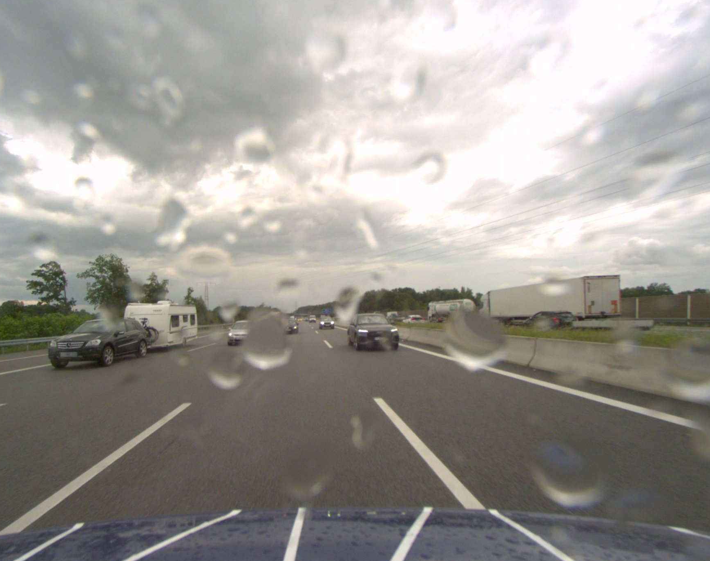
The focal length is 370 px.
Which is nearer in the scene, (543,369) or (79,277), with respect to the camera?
(543,369)

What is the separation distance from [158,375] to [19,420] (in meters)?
4.91

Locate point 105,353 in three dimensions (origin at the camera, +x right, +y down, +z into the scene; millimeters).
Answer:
(-8877, 2531, 11837)

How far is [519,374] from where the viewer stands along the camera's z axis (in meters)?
10.5

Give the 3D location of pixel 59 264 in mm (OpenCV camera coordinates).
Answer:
(-43270, -2511, 49194)

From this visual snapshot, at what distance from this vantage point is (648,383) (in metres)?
7.38

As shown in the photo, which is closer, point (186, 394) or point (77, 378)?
point (186, 394)

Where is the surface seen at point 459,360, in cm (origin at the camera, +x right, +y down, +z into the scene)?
(343, 279, 1306)

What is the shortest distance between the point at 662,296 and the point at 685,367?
43.2m

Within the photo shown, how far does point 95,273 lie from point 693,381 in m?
72.8

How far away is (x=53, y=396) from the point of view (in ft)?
24.8

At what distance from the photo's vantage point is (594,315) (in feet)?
92.1

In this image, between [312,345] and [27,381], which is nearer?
[27,381]

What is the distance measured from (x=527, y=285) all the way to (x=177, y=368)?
32.1 m

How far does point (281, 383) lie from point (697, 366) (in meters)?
7.75

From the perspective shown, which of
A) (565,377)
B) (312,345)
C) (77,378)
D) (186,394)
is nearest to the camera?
(186,394)

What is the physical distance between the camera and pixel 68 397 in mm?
7377

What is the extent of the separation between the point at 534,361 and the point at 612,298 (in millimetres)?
21303

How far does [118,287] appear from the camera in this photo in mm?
52213

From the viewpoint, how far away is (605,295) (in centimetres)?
2810

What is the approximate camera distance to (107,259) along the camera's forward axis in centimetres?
5843

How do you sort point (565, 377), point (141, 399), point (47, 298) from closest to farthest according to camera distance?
1. point (141, 399)
2. point (565, 377)
3. point (47, 298)

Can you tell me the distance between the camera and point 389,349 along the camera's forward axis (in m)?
17.9
